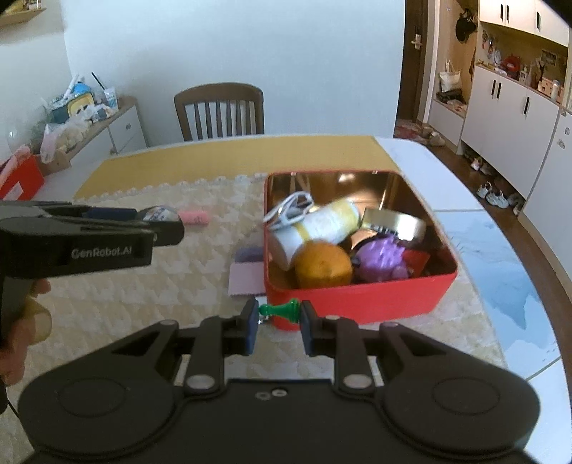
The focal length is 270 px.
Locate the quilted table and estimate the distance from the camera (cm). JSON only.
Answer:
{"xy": [143, 303], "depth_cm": 27.3}

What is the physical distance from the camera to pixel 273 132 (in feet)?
4.040

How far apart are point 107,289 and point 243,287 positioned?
184mm

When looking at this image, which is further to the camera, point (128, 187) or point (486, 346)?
point (128, 187)

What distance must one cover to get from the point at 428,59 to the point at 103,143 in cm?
307.9

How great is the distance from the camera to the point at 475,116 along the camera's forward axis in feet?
5.629

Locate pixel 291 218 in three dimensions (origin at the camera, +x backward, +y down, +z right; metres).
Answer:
(-0.262, -0.025, 0.011)

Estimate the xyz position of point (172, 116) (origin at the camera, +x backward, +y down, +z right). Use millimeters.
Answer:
(-1116, -626, -533)

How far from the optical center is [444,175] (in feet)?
1.489

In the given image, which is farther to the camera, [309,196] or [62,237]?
[309,196]

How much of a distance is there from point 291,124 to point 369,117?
404mm

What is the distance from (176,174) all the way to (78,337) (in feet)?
1.131

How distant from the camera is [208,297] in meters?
0.279

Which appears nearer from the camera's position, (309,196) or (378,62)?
(309,196)

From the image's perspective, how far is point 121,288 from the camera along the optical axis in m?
0.287

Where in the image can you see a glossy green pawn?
(278,309)

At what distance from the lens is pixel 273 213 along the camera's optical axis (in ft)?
0.866

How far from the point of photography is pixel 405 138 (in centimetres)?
235.4

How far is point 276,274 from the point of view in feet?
0.902

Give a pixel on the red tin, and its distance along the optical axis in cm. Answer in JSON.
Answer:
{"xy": [360, 299], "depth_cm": 21.5}
